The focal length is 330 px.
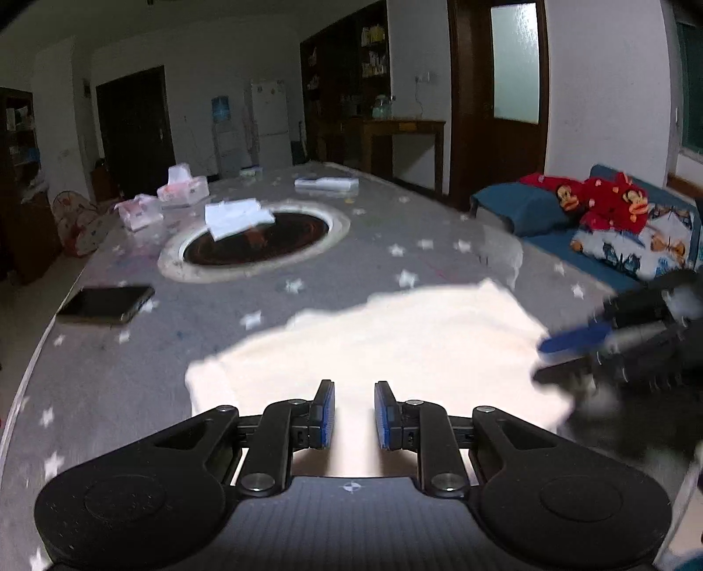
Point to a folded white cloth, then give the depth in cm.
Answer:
(237, 215), 57.4 cm

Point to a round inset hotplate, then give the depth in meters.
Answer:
(259,245), 0.464 meters

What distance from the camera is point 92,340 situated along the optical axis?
0.921 ft

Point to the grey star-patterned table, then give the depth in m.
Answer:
(131, 374), 0.238 m

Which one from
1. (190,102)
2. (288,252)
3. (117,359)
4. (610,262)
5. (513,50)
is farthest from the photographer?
(190,102)

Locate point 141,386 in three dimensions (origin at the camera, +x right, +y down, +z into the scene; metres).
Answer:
(-0.178, 0.065, 0.227)

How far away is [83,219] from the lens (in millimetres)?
2577

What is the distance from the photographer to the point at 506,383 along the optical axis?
0.196 metres

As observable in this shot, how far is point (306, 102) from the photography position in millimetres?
4125

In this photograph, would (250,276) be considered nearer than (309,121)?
Yes

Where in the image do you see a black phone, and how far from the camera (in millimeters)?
[105,302], 329 millimeters

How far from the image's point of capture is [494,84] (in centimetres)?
188.7

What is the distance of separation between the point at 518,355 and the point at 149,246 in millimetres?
593

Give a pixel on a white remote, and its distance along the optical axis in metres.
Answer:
[325, 182], 0.709 metres

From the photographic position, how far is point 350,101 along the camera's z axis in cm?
337.4

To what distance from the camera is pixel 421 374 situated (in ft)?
0.677

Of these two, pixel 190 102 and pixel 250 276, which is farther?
pixel 190 102

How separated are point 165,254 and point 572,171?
6.533ft

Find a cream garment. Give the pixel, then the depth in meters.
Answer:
(395, 343), 0.231 meters

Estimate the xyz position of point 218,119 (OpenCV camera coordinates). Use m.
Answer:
(-1.906, -2.675, 3.749)

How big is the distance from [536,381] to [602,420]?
64mm

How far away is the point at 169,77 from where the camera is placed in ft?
10.215

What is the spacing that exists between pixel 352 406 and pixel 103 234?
137.63 inches
